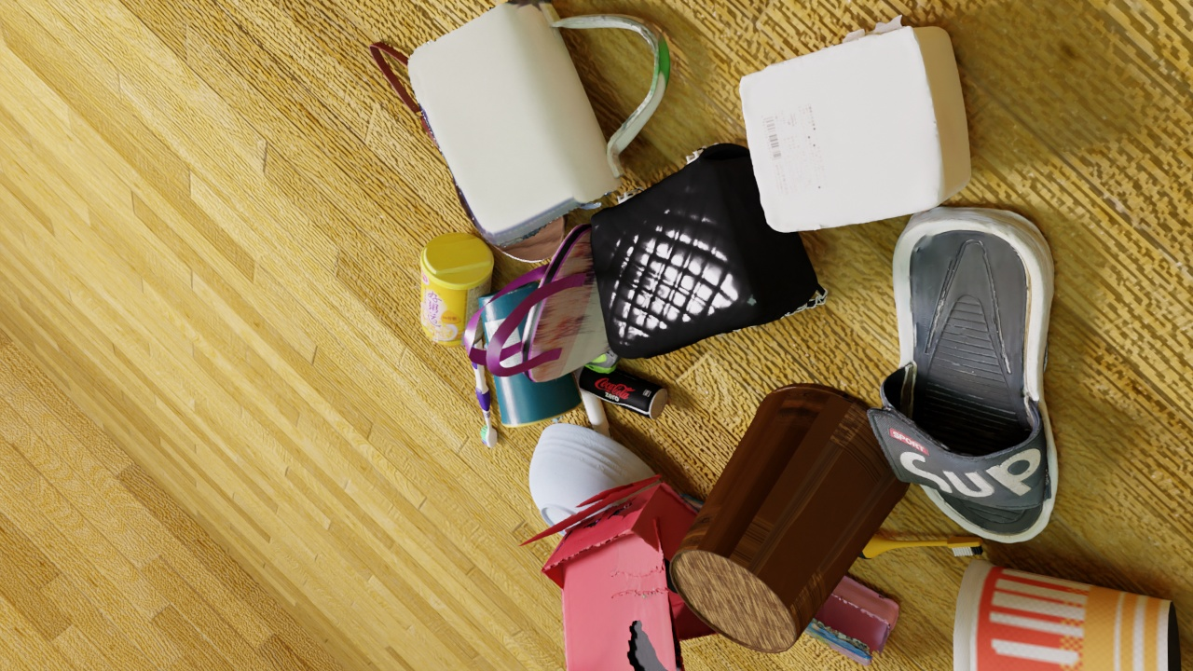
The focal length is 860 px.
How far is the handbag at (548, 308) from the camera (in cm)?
65.9
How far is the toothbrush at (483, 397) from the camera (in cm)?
97.0
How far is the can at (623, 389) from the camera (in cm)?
78.9
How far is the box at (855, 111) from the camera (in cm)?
49.1
